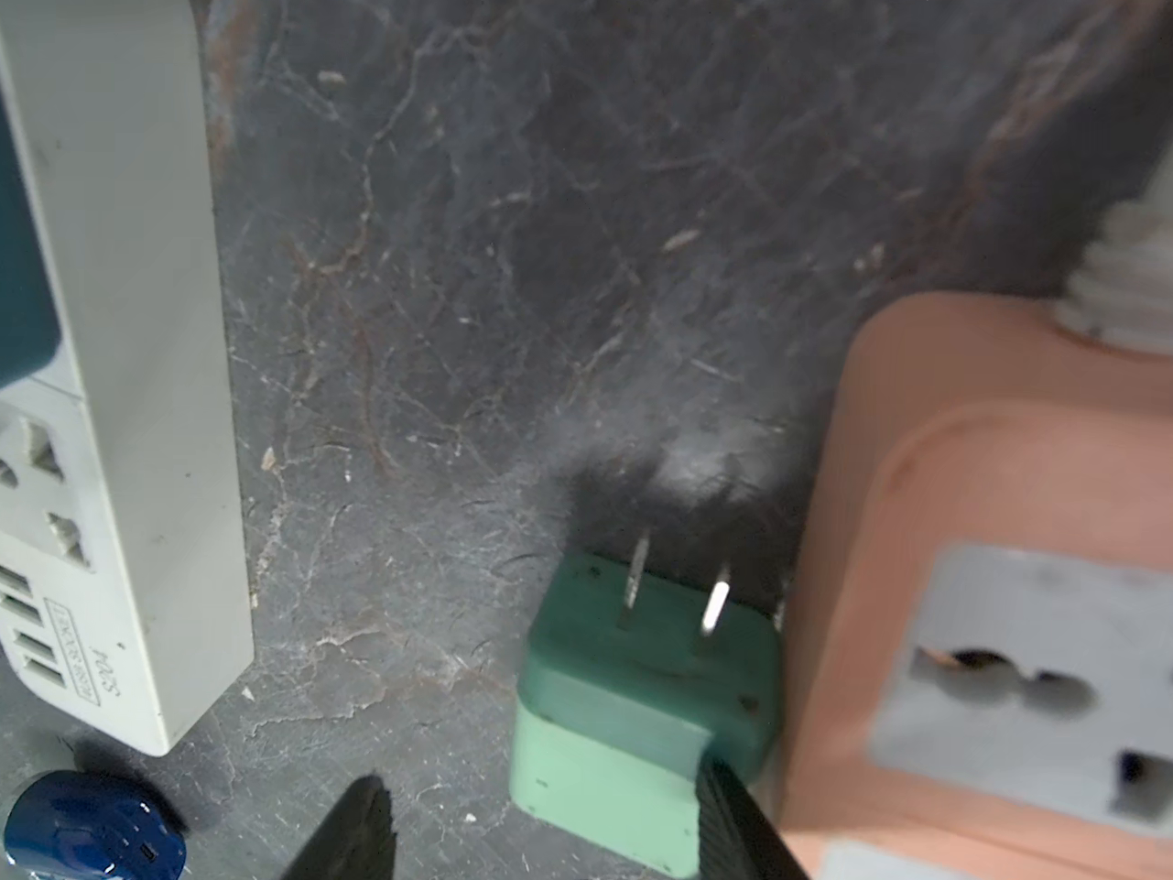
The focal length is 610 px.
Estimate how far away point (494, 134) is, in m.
0.089
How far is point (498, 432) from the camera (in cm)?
11.3
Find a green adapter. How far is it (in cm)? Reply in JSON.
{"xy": [648, 684], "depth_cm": 9.6}
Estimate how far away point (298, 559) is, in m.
0.150
